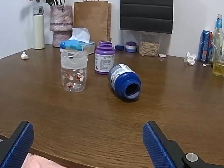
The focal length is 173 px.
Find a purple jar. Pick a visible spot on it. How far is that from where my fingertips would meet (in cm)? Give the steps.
Where the fingertips would meet: pixel (89, 123), depth ~ 12.9 cm
Purple jar: pixel (104, 57), depth ~ 51.6 cm
Forward = object depth - fingertip depth = 51.6 - 12.9 = 38.7 cm
Right of the fingertips ~ 4.7 cm
Down from the fingertips ~ -9.3 cm
Distance = sqrt(forward**2 + right**2 + down**2) = sqrt(38.7**2 + 4.7**2 + (-9.3)**2) = 40.1 cm
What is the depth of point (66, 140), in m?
0.25
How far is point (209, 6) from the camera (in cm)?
67.7
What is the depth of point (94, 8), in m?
0.86
